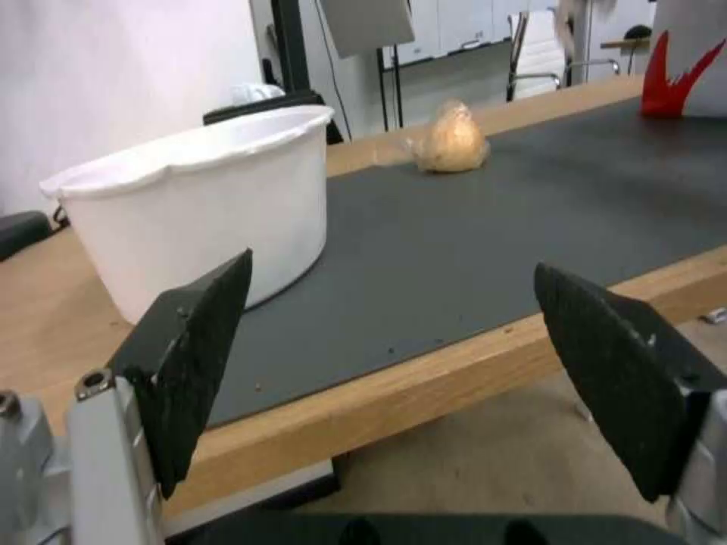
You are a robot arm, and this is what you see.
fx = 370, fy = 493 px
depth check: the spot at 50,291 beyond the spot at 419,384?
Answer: Yep
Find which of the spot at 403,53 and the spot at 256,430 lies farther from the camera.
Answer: The spot at 403,53
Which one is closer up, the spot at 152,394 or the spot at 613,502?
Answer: The spot at 152,394
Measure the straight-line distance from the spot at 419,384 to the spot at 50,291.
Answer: About 0.418 m
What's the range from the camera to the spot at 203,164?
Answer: About 0.224 m
